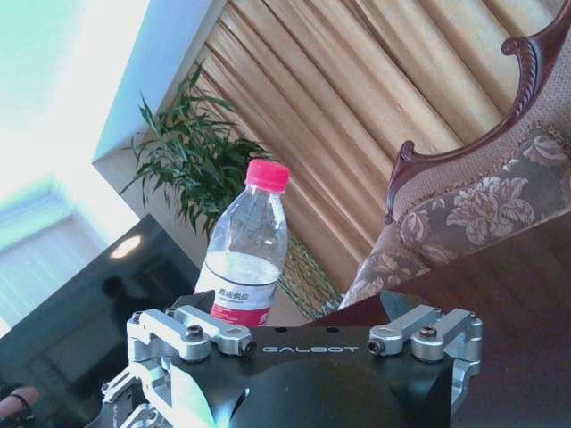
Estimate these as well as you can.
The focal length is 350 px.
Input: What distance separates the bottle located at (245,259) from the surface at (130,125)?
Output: About 2804 mm apart.
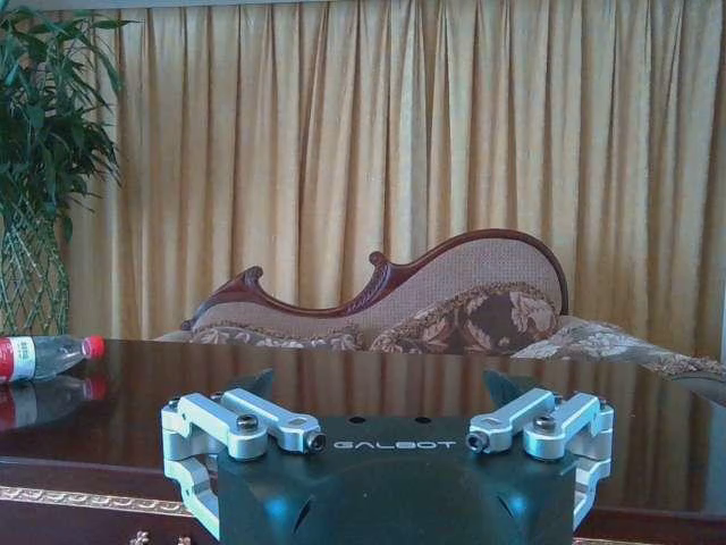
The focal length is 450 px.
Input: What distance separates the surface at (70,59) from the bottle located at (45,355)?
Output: About 2141 mm apart.
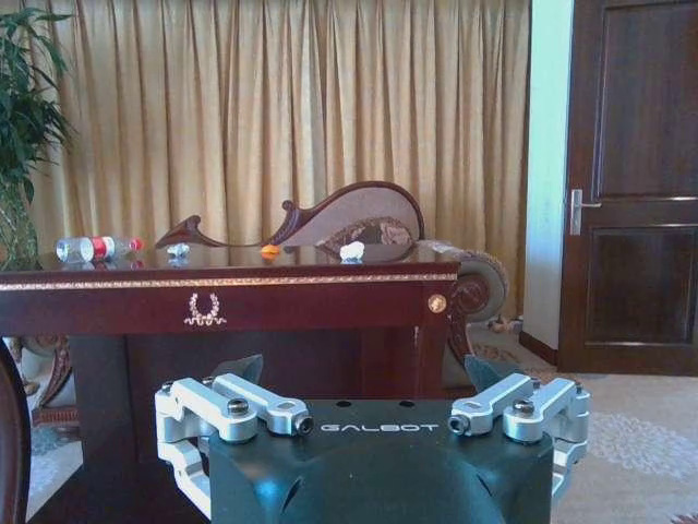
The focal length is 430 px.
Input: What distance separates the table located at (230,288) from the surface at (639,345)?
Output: About 2283 mm apart.
